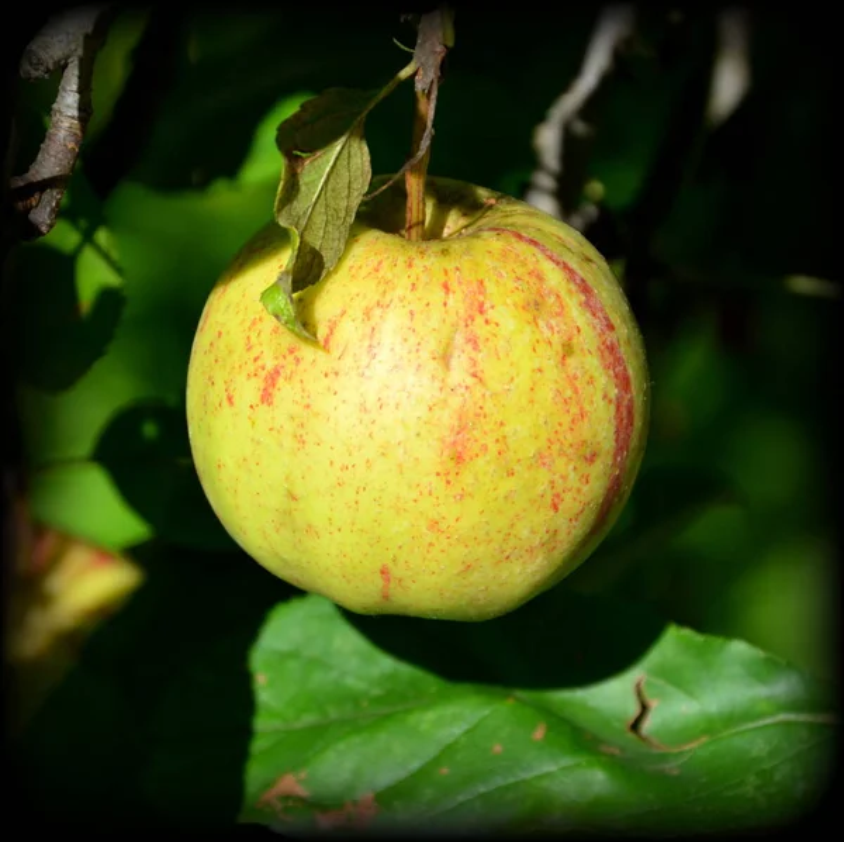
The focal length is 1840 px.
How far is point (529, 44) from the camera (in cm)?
39.2
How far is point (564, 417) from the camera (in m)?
0.284
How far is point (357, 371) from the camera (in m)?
0.279
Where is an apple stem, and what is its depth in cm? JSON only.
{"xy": [425, 110], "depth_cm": 28.3}
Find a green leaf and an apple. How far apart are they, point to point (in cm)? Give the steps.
Green leaf: pixel (525, 739), depth ≈ 34.5 cm
Apple: pixel (424, 410), depth ≈ 27.7 cm
Gap across the image ≈ 6.4 cm
Depth gap = 34.5 - 27.7 = 6.8 cm
Straight-line distance = √(gap across the image² + depth gap²) = √(6.4² + 6.8²) = 9.3 cm
